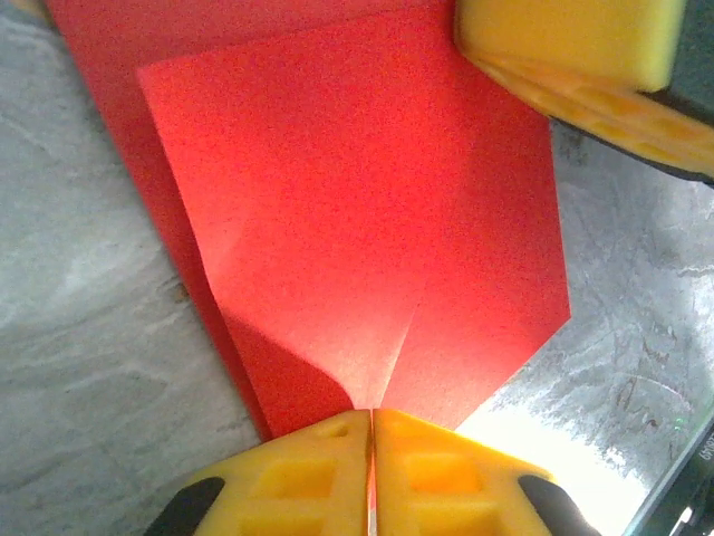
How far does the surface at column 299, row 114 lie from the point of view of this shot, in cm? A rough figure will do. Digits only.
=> 7
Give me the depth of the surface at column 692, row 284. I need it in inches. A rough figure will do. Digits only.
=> 8
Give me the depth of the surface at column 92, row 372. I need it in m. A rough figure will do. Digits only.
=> 0.06
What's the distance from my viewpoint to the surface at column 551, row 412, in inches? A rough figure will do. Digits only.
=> 6
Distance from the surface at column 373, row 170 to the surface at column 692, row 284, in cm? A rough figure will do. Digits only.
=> 19
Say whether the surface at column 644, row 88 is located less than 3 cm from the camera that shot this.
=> No
